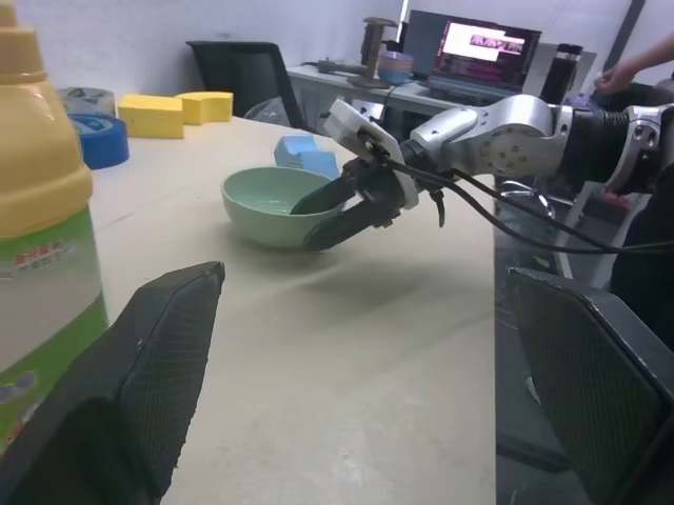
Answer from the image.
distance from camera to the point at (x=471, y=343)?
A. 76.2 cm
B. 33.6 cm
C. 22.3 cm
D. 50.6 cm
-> B
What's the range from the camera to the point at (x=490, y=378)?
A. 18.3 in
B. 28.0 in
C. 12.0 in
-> C
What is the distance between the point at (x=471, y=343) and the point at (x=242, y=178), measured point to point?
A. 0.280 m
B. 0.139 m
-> A
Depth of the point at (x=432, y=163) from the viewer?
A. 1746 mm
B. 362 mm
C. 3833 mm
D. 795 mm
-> B
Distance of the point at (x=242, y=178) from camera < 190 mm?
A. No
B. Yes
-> A
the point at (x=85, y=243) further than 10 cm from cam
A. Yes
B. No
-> A
